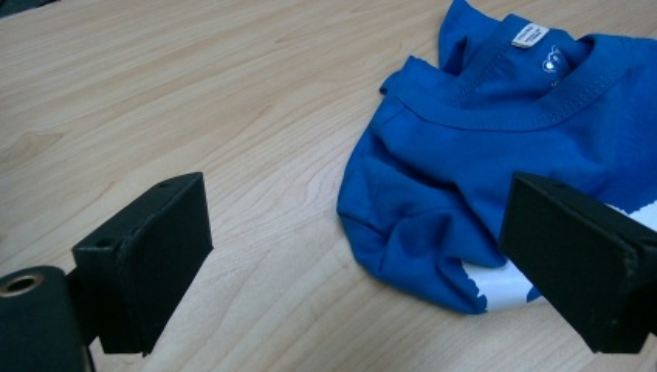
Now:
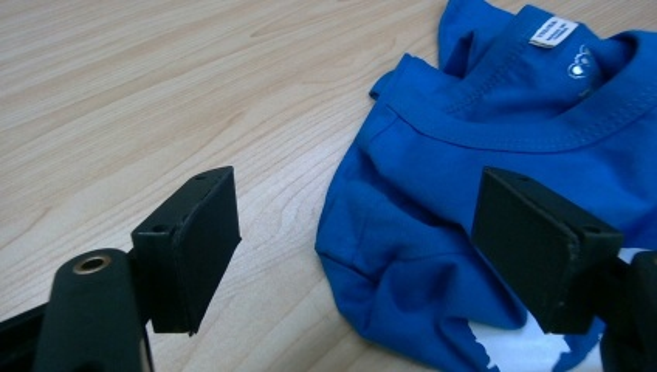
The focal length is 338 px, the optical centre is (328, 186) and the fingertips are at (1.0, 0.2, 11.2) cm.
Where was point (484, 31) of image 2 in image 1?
[476, 36]
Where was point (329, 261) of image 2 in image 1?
[348, 220]
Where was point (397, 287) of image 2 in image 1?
[405, 238]
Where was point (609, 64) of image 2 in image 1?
[574, 60]
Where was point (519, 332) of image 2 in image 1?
[502, 269]
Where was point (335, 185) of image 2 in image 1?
[352, 162]
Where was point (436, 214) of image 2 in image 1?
[436, 179]
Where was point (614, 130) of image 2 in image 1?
[576, 111]
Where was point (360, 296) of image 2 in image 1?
[374, 248]
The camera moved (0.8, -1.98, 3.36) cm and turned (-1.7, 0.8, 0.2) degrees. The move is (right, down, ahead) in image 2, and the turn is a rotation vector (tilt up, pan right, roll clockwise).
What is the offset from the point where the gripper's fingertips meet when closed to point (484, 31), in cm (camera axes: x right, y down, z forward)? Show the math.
In image 1: (476, 36)
Lens distortion: small
With the camera's turn undone = (476, 36) rotated by (1.7, -0.8, -0.2) degrees = (472, 24)
Shift in x = 472 - 484 = -12 px
Pixels from centre = 472 - 328 = 144 px
Depth = (focal length * move right - pixels from centre * move ahead) / shift = (338 * 0.8 - 144 * 3.36) / (-12) = (270.4 - 483.84) / (-12) = -213.44 / (-12) = 17.8 cm
Right of the camera = (x - centre x) * depth / focal length = (484 - 328) * 17.8 / 338 = 8.2 cm
Down from the camera = (y - centre y) * depth / focal length = (31 - 186) * 17.8 / 338 = -8.2 cm
Offset = (right, down, depth) - fingertips = (8.2, -8.2, 17.8) - (1.0, 0.2, 11.2) = (7.2, -8.4, 6.6) cm
If I closed now, would that point be between the fingertips? no
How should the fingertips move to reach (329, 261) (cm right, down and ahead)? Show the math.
In image 1: (348, 220)
Lens distortion: small
With the camera's turn undone = (348, 220) rotated by (1.7, -0.8, -0.2) degrees = (343, 210)
Shift in y = 210 - 261 = -51 px
Pixels from centre = 210 - 186 = 24 px
Depth = (focal length * move down - pixels from centre * move ahead) / shift = (338 * (-1.98) - 24 * 3.36) / (-51) = (-669.24 - 80.64) / (-51) = -749.88 / (-51) = 14.7 cm
Right of the camera = (x - centre x) * depth / focal length = (329 - 328) * 14.7 / 338 = 0.0 cm
Down from the camera = (y - centre y) * depth / focal length = (261 - 186) * 14.7 / 338 = 3.3 cm
Offset = (right, down, depth) - fingertips = (0.0, 3.3, 14.7) - (1.0, 0.2, 11.2) = (-1.0, 3.1, 3.5) cm
If I closed now, would that point be between the fingertips? no
